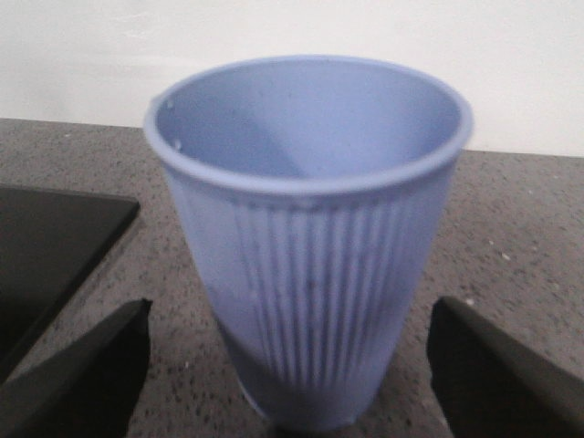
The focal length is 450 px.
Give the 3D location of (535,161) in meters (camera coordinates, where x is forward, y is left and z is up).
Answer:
(0.306, -0.163, 0.033)

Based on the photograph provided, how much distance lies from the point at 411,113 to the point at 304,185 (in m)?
0.07

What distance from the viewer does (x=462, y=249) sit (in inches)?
9.26

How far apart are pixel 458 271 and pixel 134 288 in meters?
0.16

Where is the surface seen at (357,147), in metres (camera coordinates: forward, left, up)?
(0.156, -0.022, 0.022)

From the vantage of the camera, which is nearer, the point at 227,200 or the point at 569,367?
the point at 227,200

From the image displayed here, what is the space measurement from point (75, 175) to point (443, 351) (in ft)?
0.93

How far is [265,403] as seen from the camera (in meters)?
0.15

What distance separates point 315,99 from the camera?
0.15 m

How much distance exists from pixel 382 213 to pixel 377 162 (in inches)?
2.50

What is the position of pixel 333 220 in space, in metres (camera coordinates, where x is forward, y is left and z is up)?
(0.089, -0.008, -0.002)

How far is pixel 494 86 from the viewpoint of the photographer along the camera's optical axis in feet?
0.98

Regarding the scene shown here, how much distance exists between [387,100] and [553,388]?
0.10 metres

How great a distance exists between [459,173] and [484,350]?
0.23 metres

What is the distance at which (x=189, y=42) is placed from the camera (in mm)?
318

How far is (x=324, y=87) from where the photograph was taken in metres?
0.15

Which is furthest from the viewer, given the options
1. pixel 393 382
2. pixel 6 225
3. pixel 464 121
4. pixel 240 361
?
pixel 6 225

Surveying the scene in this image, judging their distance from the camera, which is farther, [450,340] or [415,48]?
[415,48]

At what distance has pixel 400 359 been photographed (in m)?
0.18

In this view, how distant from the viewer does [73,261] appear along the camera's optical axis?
223 millimetres

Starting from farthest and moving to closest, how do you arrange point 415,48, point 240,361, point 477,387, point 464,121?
point 415,48 > point 240,361 > point 464,121 > point 477,387

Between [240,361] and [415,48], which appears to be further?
[415,48]

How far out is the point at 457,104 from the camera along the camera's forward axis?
11.9cm
